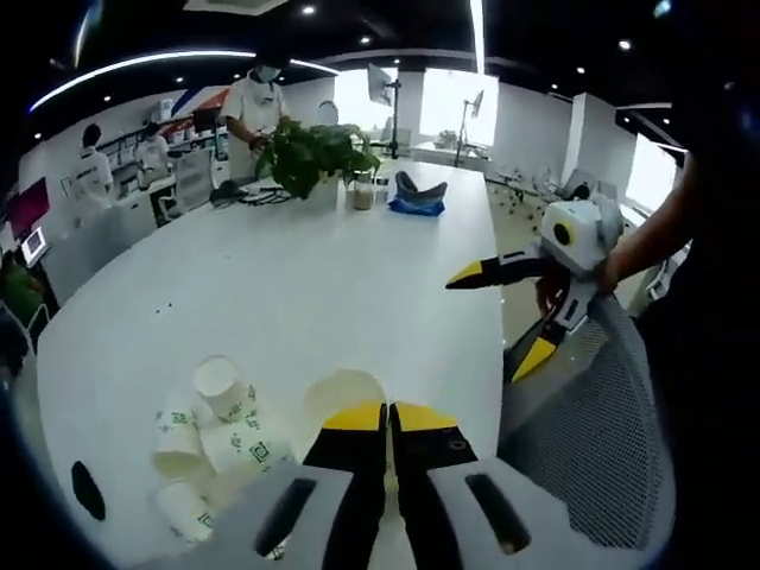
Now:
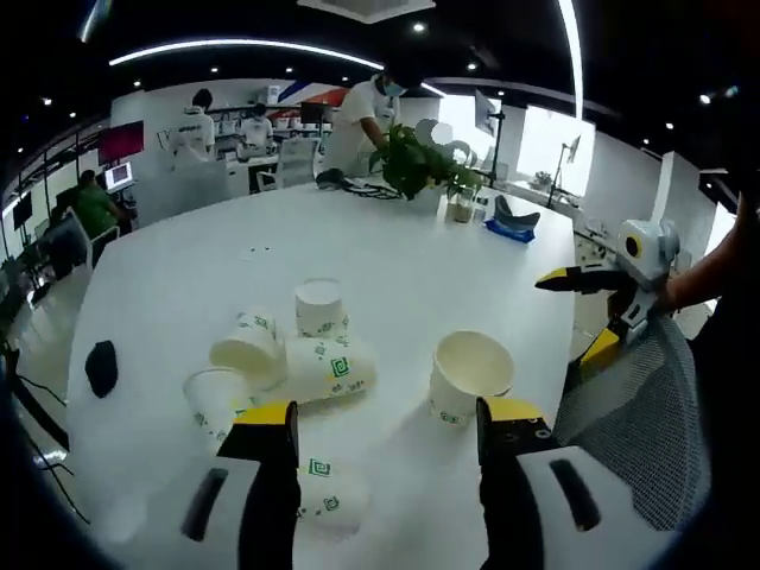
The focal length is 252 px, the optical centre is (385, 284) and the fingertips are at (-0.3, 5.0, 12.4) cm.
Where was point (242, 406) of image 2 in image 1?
[199, 513]
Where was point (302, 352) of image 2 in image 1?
[220, 448]
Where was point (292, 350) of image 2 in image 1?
[212, 449]
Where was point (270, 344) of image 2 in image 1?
[194, 442]
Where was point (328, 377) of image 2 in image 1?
[253, 464]
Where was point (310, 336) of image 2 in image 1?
[226, 421]
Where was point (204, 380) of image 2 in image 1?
[161, 498]
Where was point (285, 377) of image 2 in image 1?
[214, 472]
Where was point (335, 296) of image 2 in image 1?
[231, 379]
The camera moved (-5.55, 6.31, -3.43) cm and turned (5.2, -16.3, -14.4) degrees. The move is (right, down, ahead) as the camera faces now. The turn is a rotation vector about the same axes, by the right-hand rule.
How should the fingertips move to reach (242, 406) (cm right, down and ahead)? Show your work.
Same point in image 1: (199, 513)
Lens distortion: too large to triangulate
Estimated depth ≈ 16.3 cm
Right of the camera ≈ -11.6 cm
Down from the camera ≈ 9.9 cm
From the fingertips = (right, down, depth) − fingertips = (-11.6, 9.9, 16.3) − (-0.3, 5.0, 12.4) = (-11.3, 4.9, 3.9) cm
Would the fingertips close on that exact spot? no
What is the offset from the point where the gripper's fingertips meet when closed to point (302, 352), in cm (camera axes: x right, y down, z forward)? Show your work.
Same point in image 1: (220, 448)
Lens distortion: too large to triangulate
Estimated depth ≈ 20.6 cm
Right of the camera ≈ -7.3 cm
Down from the camera ≈ 5.9 cm
From the fingertips = (right, down, depth) − fingertips = (-7.3, 5.9, 20.6) − (-0.3, 5.0, 12.4) = (-7.0, 0.9, 8.2) cm
Would the fingertips close on that exact spot? no
